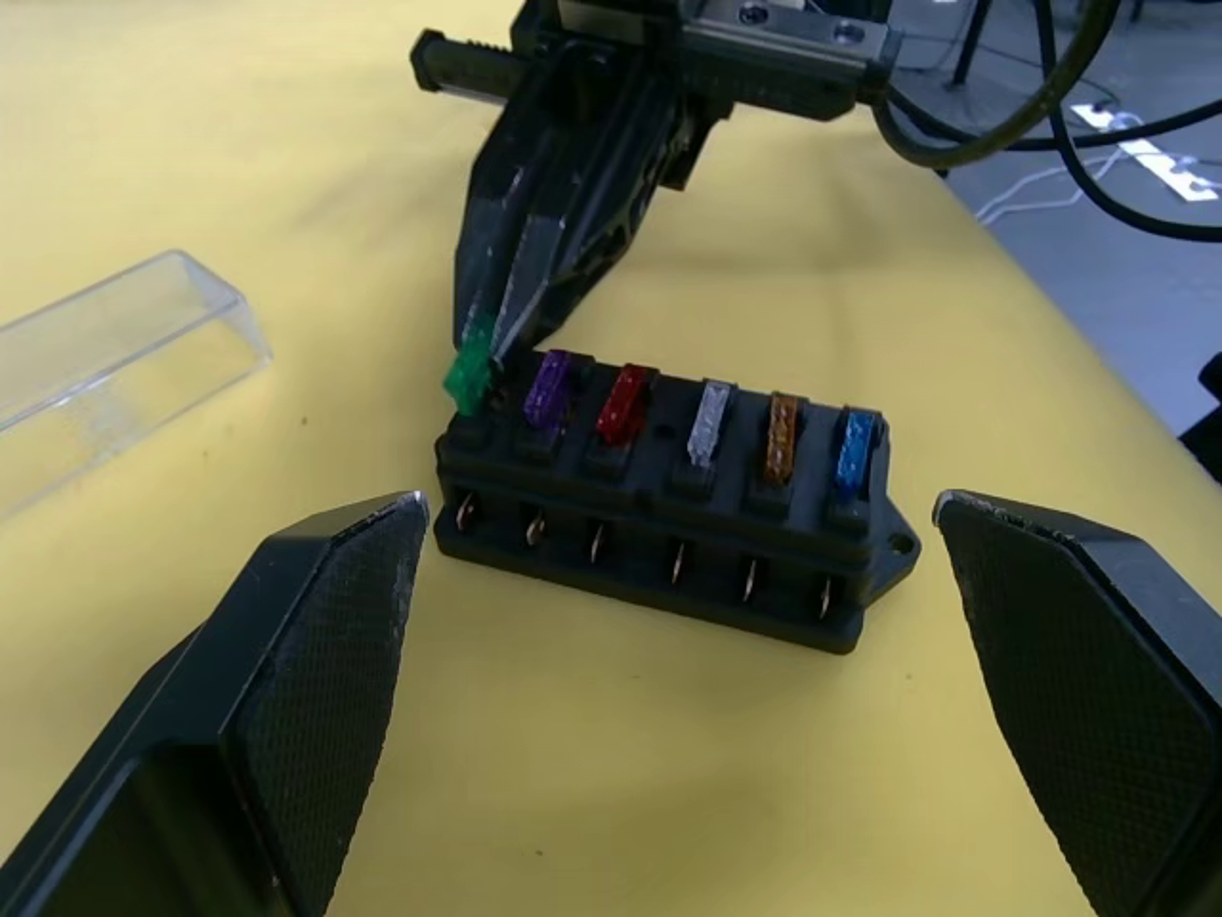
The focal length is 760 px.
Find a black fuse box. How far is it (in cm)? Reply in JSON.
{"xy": [631, 524], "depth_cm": 14.7}
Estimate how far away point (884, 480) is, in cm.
14.7
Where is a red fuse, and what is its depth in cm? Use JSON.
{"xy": [621, 419], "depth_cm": 14.8}
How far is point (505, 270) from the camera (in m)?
0.149
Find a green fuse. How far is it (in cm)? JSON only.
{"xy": [468, 381], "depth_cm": 14.4}
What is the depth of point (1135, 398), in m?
0.199
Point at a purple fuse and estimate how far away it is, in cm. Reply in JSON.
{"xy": [545, 409], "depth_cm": 14.8}
